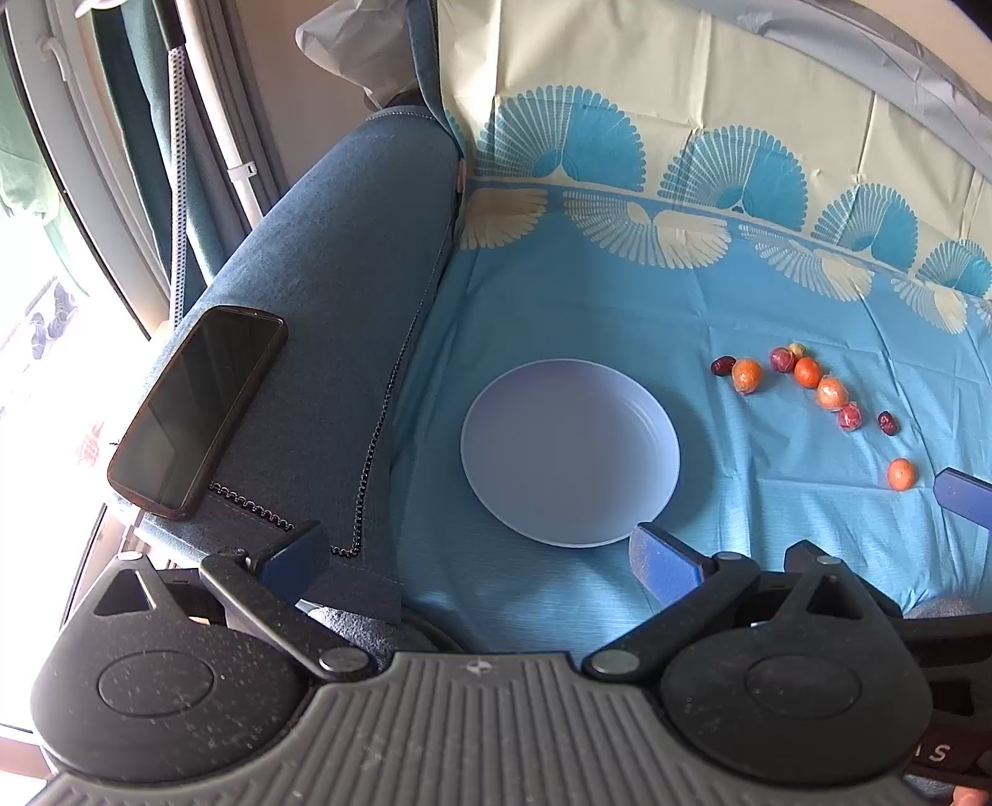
[request] If you stuck a marker halfway between the black phone and the orange fruit at column 745, row 373, which side of the marker would the black phone be on, right or left?
[reply] left
[request] If the black phone is going to bump into the orange fruit at column 745, row 373 by moving sideways, it has to move which way in the picture, left or right?
[reply] right
